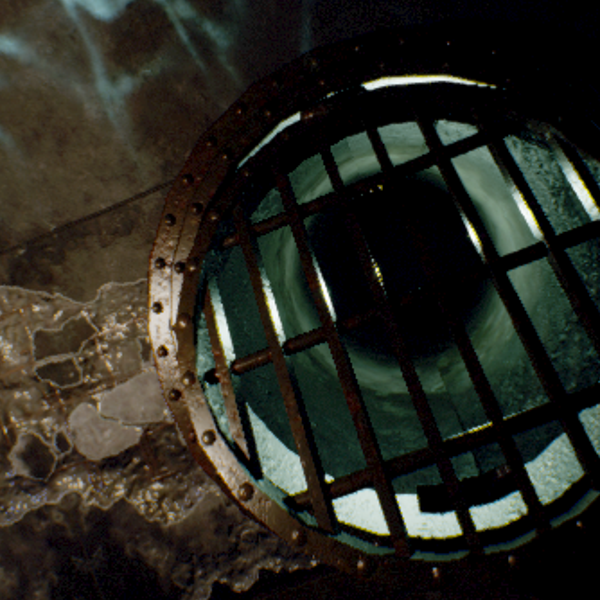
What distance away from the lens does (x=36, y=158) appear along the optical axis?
344cm

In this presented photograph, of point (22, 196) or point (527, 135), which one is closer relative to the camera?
point (527, 135)

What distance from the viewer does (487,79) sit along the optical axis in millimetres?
2975

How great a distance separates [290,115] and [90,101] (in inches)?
45.4

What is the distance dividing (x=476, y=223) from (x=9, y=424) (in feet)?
10.4

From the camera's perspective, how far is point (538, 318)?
17.1ft

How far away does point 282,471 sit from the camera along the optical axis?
360 cm

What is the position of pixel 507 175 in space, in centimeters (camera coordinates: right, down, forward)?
(112, -68, 297)

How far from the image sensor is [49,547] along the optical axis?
3.99 meters

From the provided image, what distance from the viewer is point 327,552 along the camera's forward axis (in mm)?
2673

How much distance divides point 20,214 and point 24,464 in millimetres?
1604

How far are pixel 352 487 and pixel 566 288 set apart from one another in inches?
55.3

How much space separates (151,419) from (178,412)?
38 cm

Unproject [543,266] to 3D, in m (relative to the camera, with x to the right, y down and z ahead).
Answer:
(2.25, -0.32, 5.16)

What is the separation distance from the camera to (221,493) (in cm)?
379

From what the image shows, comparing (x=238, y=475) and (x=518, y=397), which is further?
(x=518, y=397)

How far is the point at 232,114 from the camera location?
3.26m

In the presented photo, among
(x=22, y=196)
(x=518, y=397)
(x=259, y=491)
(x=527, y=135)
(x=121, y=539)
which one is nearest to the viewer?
(x=259, y=491)

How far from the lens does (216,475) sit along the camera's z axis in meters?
3.48

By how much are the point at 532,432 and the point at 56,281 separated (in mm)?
3313

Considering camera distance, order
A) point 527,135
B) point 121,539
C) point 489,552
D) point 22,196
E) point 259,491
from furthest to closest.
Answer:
point 121,539, point 22,196, point 527,135, point 259,491, point 489,552

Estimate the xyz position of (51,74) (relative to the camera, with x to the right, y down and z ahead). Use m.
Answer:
(-1.39, -1.27, 3.16)
